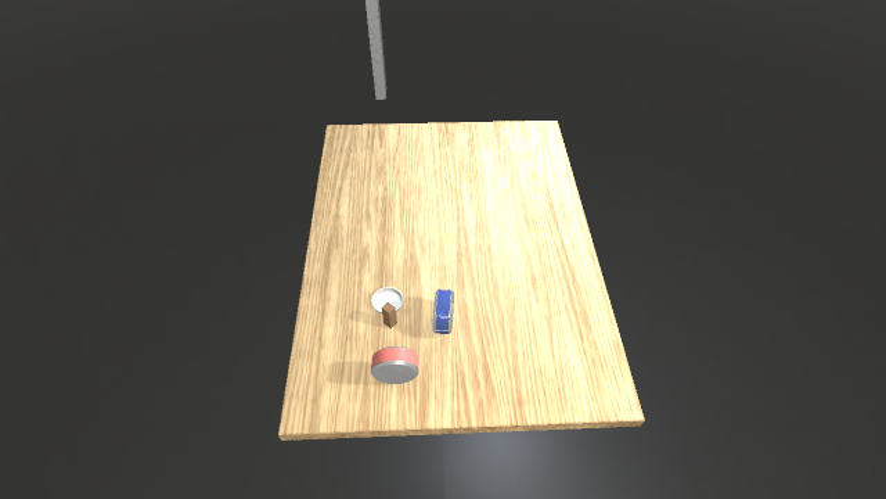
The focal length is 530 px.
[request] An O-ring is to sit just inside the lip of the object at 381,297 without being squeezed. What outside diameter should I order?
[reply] ~2.4 inches
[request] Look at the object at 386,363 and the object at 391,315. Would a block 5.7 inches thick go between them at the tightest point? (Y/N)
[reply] N
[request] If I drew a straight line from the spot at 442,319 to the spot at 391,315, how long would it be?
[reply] ~4.1 inches
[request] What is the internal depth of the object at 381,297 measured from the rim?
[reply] ~0.4 inches
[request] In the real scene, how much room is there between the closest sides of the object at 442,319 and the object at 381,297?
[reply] ~2.7 inches
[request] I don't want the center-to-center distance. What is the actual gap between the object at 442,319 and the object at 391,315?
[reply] ~2.9 inches
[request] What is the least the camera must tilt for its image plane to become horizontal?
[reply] ~40°
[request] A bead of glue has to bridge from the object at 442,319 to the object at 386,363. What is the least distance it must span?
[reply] ~2.5 inches
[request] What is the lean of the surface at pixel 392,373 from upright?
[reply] ~0°
